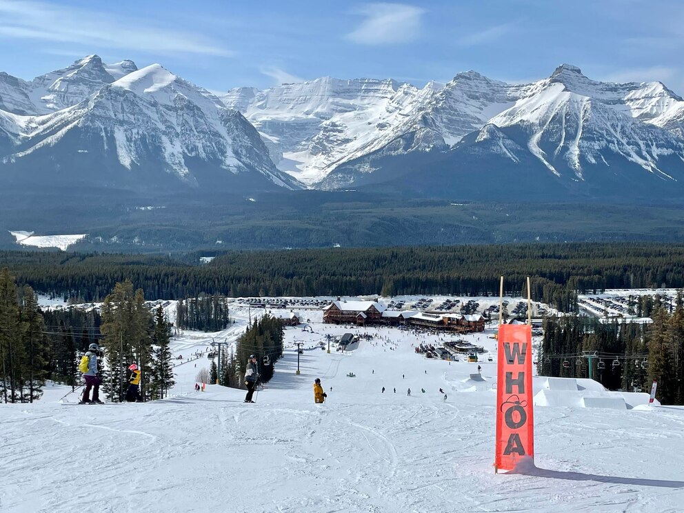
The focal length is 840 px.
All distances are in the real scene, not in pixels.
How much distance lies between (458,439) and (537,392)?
2325 centimetres

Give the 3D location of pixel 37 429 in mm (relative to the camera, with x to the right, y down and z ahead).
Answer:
(-6981, 3977, 19281)

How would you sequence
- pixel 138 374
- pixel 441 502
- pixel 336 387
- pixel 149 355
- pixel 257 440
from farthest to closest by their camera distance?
1. pixel 336 387
2. pixel 149 355
3. pixel 138 374
4. pixel 257 440
5. pixel 441 502

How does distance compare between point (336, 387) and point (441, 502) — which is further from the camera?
point (336, 387)

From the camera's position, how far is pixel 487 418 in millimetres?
23266

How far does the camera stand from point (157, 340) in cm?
4747

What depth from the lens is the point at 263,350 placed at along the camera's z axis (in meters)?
65.2

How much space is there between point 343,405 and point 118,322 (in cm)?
1711

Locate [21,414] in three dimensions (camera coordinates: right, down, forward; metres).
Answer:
(-8.19, 4.03, 21.50)

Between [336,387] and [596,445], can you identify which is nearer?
[596,445]

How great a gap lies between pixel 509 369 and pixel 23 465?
30.9 ft

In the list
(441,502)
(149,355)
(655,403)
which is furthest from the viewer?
(149,355)

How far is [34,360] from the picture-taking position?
3562cm

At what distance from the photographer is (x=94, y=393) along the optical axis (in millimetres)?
25297

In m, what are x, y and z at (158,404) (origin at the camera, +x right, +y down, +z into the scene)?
(-5.30, 4.29, 24.36)

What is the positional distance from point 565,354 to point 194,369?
30.3 metres

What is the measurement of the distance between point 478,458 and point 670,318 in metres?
31.3

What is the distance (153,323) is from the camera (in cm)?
4775

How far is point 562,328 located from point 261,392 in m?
51.3

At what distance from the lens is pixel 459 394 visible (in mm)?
39219

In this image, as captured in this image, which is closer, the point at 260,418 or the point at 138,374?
the point at 260,418

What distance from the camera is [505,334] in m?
15.6

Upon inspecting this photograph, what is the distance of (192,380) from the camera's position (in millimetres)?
62656
